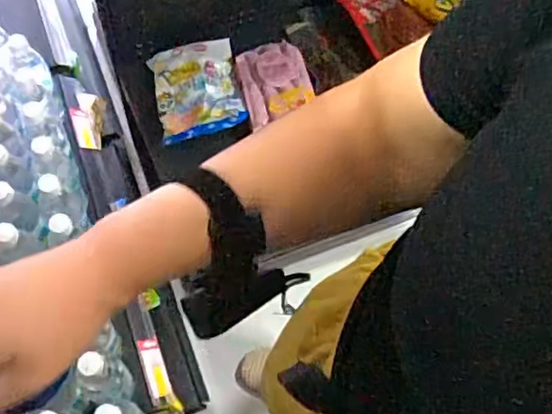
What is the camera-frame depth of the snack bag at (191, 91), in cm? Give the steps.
Edges: (185, 45), (207, 136)
Real size parallel to the image plane ≈ 18.6 cm
Size in the image = √((207 − 185)² + (136 − 45)²) = 94 px
Focal length ≈ 610 px
Depth = focal length × real size ÷ size in the image = 610 × 18.6 ÷ 94 = 120.7 cm
